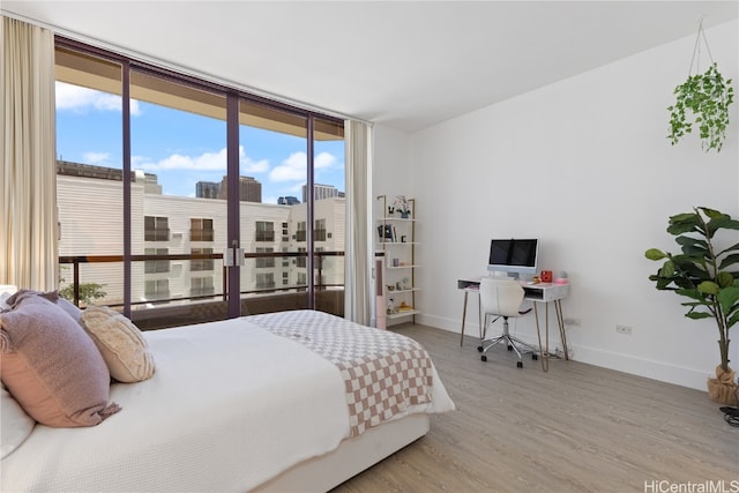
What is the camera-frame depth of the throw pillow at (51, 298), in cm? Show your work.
Edges: (5, 299), (81, 311)
True size across the line of sight ≈ 34.9 cm
Size in pixels = √((81 - 5)² + (311 - 299)²) = 77 px
Focal length ≈ 350 px
Distance from the camera = focal length × true size / size in pixels = 350 × 34.9 / 77 = 158.6 cm
